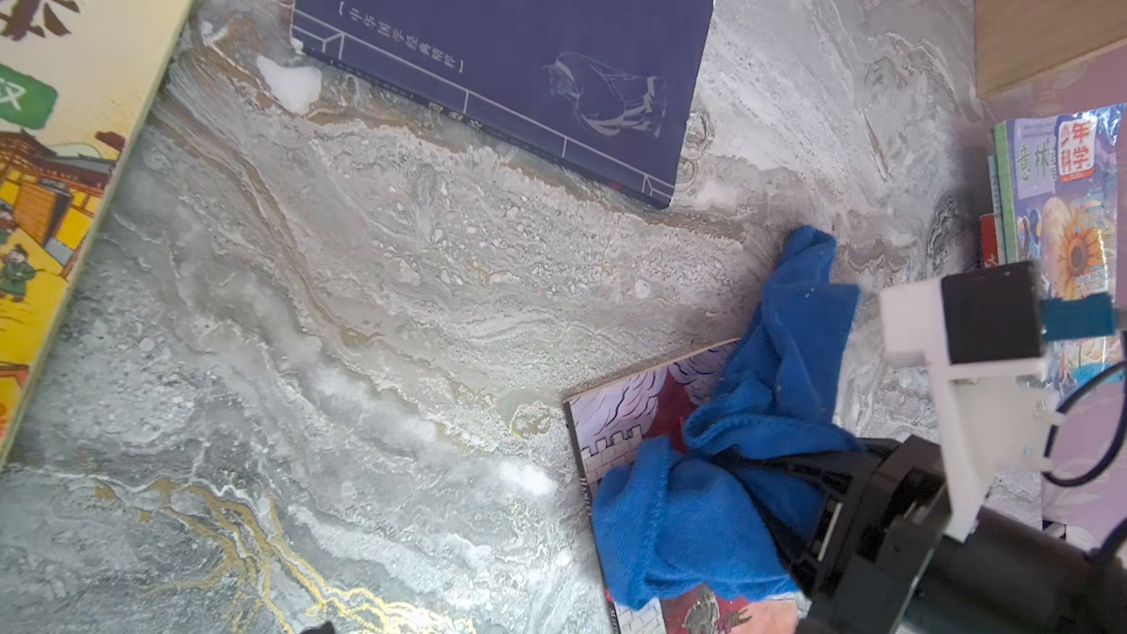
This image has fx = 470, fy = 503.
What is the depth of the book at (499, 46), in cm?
21.8
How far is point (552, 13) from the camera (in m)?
0.221
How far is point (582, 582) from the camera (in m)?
0.245
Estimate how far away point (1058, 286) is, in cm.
45.8
